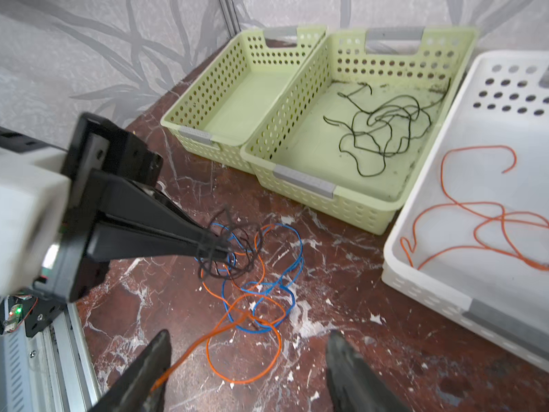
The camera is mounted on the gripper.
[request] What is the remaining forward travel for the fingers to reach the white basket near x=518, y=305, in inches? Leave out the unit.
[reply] 3.9
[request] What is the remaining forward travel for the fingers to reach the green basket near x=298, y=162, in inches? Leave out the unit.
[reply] 12.6
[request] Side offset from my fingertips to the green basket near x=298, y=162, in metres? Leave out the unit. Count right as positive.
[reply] 0.085
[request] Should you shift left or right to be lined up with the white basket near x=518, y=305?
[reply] right
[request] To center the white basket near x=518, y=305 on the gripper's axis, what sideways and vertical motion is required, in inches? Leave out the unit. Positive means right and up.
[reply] [10.3, -3.6]
